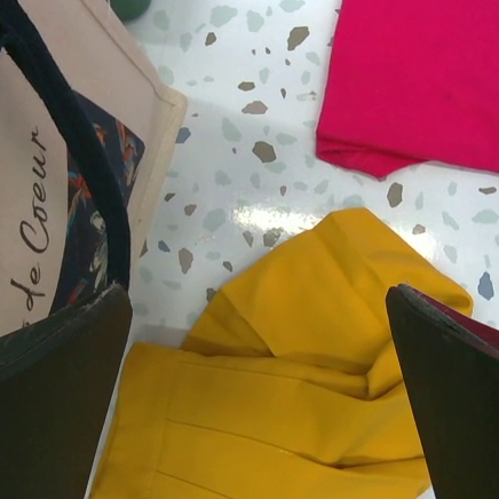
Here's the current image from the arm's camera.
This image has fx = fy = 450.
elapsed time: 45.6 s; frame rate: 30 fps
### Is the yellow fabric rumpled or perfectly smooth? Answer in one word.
Rumpled

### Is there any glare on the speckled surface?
Yes, a bright reflection

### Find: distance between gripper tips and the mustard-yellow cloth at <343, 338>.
Roughly 7.8 inches.

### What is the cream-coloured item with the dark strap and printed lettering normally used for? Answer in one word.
Carrying

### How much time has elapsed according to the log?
45.6 s

